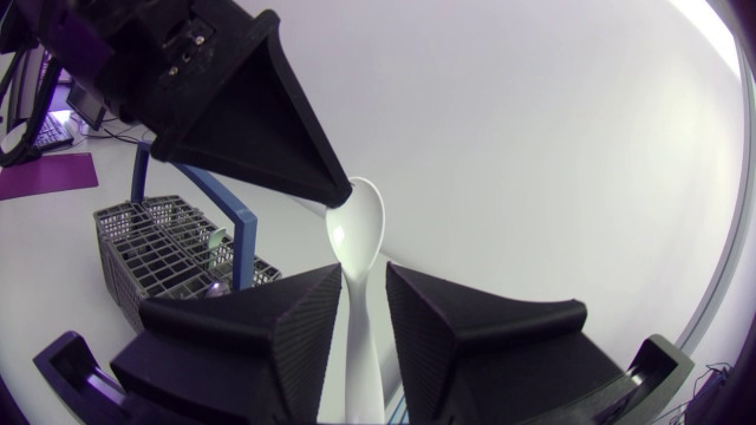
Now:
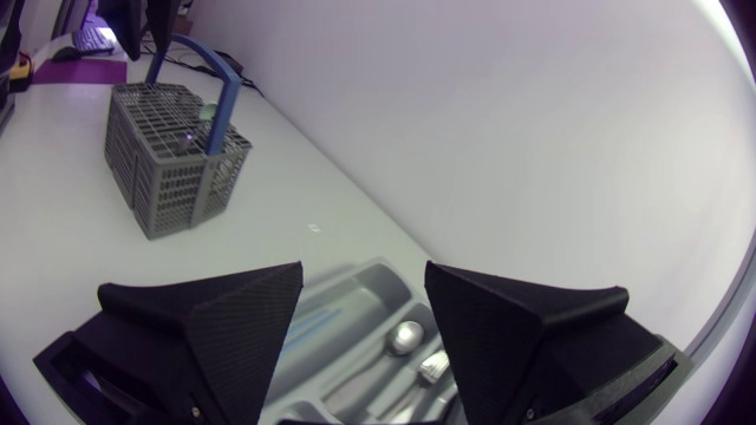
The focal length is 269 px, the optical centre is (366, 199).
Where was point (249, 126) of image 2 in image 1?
hidden
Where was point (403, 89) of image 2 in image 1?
[394, 139]
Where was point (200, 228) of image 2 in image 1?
hidden
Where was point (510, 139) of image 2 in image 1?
[510, 171]
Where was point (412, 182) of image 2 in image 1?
[423, 231]
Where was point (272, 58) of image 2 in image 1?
hidden
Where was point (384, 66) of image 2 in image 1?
[368, 118]
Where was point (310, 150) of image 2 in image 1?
[310, 219]
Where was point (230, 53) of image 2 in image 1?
hidden
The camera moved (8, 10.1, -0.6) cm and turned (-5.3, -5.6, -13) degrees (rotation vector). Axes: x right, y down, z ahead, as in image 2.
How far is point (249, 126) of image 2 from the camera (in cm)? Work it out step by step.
In image 1: hidden, so can't triangulate
Depth by eye: about 66.9 cm
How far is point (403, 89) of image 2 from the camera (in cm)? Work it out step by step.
In image 1: (394, 139)
Lens distortion: too large to triangulate
Depth by eye: about 65.9 cm
